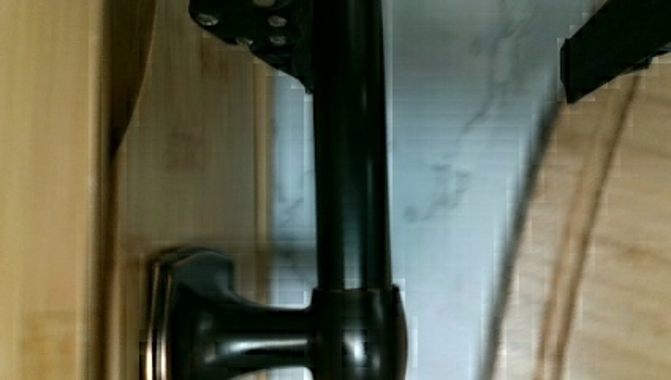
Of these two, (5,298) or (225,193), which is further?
(225,193)

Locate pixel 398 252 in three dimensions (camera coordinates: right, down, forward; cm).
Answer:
(2.5, 3.0, 21.9)

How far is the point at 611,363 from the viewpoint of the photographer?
0.187m

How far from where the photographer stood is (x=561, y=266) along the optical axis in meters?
0.193

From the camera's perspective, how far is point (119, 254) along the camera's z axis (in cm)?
11.3

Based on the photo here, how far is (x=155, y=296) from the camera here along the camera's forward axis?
0.411ft

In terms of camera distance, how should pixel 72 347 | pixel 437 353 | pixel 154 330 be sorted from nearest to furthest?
1. pixel 72 347
2. pixel 154 330
3. pixel 437 353

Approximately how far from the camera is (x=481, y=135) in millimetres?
217

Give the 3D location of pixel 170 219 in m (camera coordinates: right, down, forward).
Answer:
(-0.049, 0.010, 0.137)

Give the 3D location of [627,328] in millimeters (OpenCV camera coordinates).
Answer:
(109, 55, 188)

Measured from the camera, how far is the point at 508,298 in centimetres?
19.6

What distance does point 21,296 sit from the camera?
0.335 feet

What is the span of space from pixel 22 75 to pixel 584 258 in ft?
0.633

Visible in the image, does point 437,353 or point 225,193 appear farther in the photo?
point 437,353

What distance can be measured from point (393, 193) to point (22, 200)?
148mm

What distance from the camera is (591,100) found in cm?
19.6

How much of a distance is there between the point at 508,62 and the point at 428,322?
0.393 feet

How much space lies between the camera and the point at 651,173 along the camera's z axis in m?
0.191

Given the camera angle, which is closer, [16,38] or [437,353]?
[16,38]

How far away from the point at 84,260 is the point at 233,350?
4.3 cm

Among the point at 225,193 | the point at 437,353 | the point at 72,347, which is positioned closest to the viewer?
the point at 72,347

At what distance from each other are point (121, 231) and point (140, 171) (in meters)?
0.017
